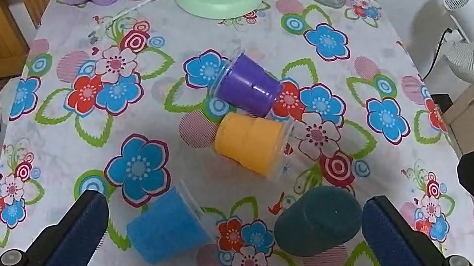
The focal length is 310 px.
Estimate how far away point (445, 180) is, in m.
0.387
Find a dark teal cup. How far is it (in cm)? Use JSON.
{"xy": [317, 222], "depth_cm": 24.5}
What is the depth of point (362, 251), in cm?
32.9
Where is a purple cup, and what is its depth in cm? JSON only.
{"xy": [248, 85], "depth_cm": 38.5}
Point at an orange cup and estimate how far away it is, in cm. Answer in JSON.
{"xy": [251, 143], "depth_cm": 33.8}
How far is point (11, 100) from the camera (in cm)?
58.9
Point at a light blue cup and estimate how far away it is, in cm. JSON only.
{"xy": [167, 225], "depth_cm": 27.7}
